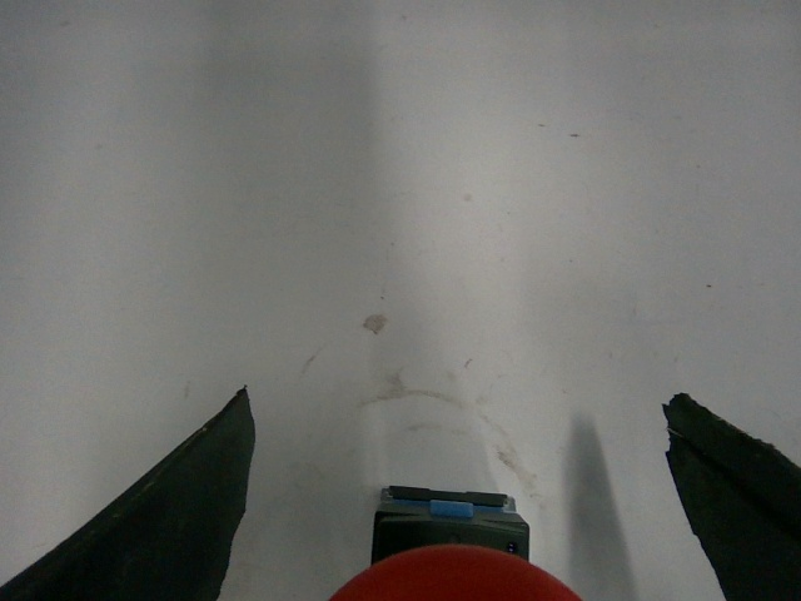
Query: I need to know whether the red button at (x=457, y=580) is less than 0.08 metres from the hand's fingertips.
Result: yes
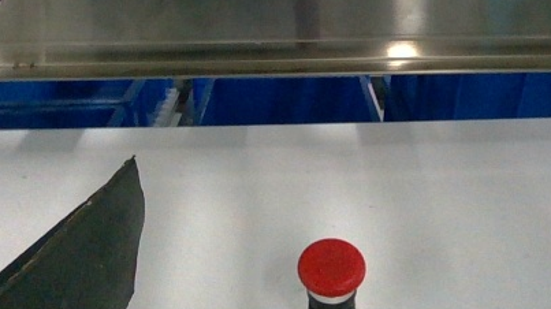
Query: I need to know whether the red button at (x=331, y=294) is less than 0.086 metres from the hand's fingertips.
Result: no
